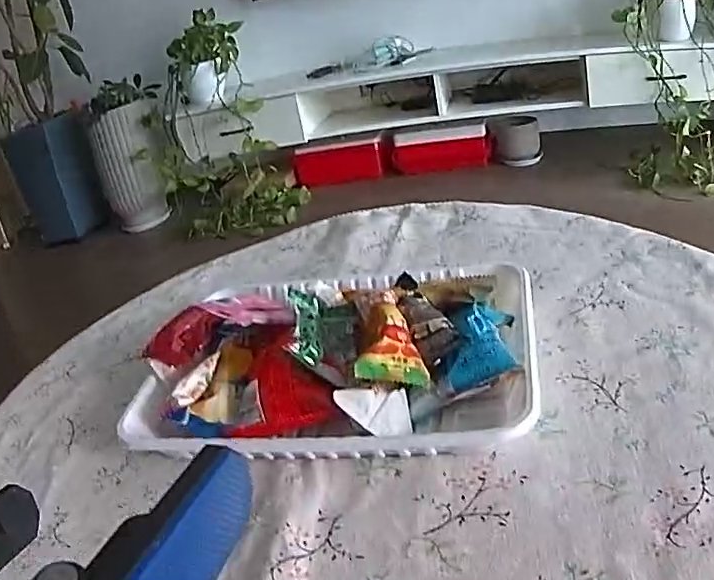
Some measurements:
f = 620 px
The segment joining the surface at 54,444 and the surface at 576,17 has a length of 7.0 ft.
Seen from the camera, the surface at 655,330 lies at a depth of 1.3 ft.
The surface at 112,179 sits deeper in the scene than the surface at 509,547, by 6.5 ft.
